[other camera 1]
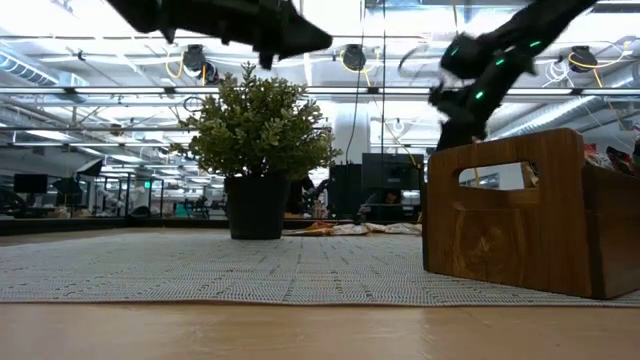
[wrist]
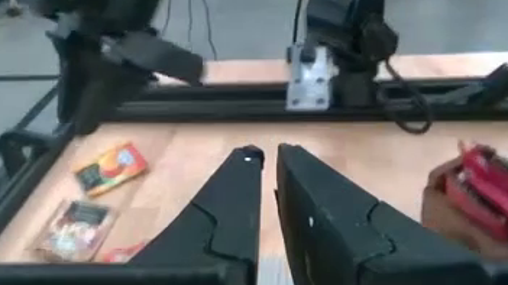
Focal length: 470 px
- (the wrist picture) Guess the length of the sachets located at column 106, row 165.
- About 7.5 cm.
